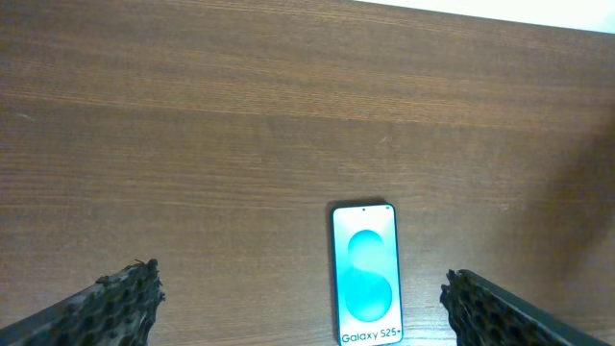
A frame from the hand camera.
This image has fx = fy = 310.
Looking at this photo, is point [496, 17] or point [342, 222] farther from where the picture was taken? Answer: point [496, 17]
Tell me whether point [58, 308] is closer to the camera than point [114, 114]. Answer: yes
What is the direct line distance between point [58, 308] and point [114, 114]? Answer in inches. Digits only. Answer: 12.2
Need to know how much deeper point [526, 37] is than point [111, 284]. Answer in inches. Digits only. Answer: 13.6
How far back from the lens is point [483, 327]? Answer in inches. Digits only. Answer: 3.3
